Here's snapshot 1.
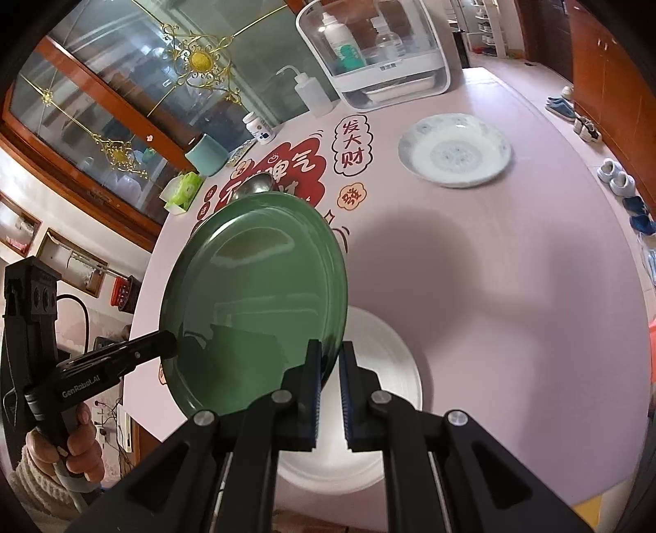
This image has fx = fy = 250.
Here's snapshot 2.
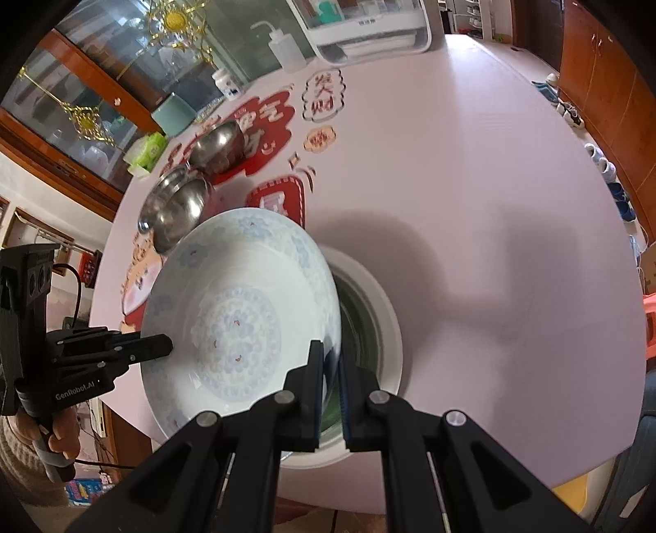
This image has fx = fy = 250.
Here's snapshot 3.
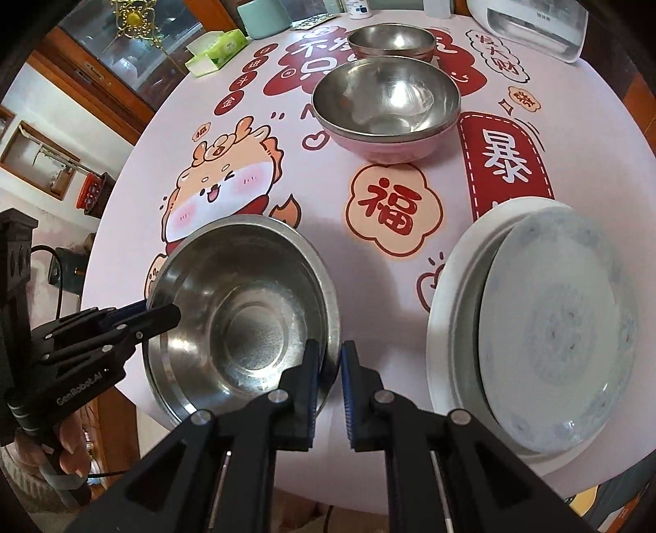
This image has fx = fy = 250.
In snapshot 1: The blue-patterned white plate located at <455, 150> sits 316 mm from the camera.
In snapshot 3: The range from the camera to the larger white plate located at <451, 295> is 154 mm.
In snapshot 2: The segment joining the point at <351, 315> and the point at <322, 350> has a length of 114 mm.
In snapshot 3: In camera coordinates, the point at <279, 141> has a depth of 249 mm.
